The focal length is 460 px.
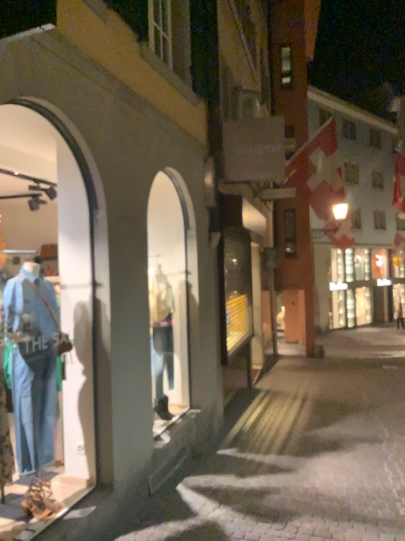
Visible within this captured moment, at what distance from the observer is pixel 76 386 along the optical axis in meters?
3.40

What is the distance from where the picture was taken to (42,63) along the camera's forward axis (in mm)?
2660

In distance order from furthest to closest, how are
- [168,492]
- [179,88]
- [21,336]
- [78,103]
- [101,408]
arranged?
[179,88] > [168,492] > [101,408] > [78,103] > [21,336]

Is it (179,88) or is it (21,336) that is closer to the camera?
(21,336)

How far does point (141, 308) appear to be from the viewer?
3.66 m

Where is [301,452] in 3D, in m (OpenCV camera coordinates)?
(1.06, 1.98, 4.81)

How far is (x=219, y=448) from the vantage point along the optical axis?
191 inches

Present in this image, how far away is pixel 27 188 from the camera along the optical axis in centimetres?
417

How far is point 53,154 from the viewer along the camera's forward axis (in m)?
3.76

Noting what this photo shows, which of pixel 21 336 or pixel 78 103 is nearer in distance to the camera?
pixel 21 336

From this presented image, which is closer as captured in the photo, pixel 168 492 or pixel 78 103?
pixel 78 103

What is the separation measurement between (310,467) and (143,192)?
3062 millimetres

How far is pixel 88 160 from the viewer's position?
3.24 meters

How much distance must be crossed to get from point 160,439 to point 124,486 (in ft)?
2.73

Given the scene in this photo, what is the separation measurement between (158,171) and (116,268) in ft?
4.44

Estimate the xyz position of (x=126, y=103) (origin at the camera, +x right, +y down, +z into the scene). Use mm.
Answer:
(-604, -1293, 3668)

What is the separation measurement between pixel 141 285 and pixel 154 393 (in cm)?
111

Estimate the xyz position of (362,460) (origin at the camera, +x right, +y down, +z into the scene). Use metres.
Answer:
(1.64, 2.00, 4.65)

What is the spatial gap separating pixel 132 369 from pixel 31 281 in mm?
1103

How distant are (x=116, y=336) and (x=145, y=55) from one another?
8.21ft

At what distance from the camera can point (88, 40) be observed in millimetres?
3141

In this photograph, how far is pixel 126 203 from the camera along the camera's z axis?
3.55m

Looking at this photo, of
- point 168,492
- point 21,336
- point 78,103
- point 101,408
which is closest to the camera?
point 21,336
